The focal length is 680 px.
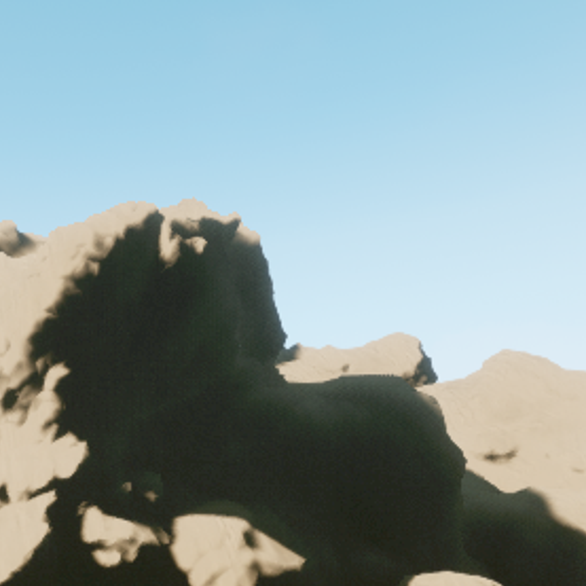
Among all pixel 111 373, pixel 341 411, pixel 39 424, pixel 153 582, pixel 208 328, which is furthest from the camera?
pixel 341 411

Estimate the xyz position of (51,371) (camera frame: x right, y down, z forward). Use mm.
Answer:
(-17595, 5880, 47319)

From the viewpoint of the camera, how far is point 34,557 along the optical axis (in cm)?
3892

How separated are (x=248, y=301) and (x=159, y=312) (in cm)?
1867

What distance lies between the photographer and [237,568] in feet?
146

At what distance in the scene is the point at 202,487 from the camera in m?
52.6

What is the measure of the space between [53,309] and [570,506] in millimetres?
55852

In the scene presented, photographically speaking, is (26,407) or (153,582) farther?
(26,407)

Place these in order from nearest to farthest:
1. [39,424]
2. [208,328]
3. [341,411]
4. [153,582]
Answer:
[153,582], [39,424], [208,328], [341,411]

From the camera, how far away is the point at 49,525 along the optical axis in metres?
41.5

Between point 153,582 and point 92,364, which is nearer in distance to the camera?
point 153,582

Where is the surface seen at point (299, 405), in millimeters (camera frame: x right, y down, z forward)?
(392, 11201, 64629)

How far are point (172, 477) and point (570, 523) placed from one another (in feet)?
139

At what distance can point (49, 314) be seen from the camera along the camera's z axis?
4759 centimetres

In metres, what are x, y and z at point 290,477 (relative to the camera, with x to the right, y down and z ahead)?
(-0.35, 16.72, 58.85)

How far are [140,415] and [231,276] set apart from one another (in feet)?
59.7

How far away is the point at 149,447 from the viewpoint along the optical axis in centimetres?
5253

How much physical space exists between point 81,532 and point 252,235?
36.7m

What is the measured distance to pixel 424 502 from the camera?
60.8 meters

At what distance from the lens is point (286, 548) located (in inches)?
1911

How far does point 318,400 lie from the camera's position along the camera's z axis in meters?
68.3

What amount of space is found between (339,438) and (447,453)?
36.5 ft

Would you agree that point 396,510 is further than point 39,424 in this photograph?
Yes
